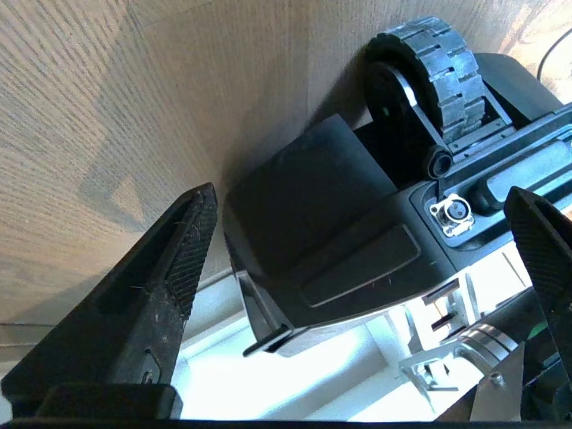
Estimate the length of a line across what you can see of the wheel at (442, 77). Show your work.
Actual size: about 11.7 cm
Edge pixels: (393, 28), (481, 117)
Apparent size = sqrt((481 - 393)^2 + (117 - 28)^2) = 125 px
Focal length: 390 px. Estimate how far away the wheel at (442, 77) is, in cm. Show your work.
Depth = focal length * actual size / apparent size = 390 * 11.7 / 125 = 36.5 cm
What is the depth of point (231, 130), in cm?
41.6
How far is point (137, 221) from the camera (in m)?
0.489
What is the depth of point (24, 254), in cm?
41.7
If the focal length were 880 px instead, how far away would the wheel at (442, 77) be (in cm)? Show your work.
Depth = focal length * actual size / apparent size = 880 * 11.7 / 125 = 82.4 cm
